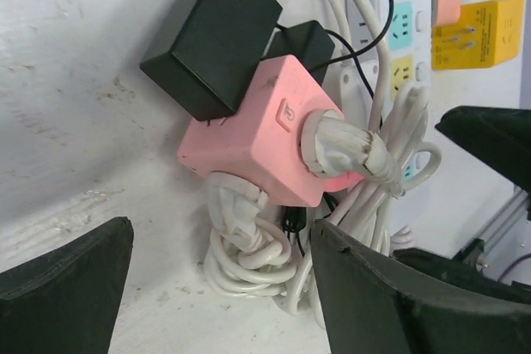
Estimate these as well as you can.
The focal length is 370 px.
How far is the yellow cube adapter at (x=479, y=42) in front of your fingers, counting only the direction they point? No need to be exact.
Answer: I'd say 25 centimeters.
How far must the jaws travel forward to reach the level of the pink cube-shaped socket at (x=243, y=145)? No need to be exact.
Answer: Approximately 4 centimeters.
For alignment with the yellow cube adapter at (x=479, y=42), would you move the gripper left or right?
Answer: I'm going with right.
Determine if the end effector, advanced 10 centimeters along its pointing direction, would still be short of the black rectangular power adapter at (x=208, y=46). Yes or no?
Answer: no
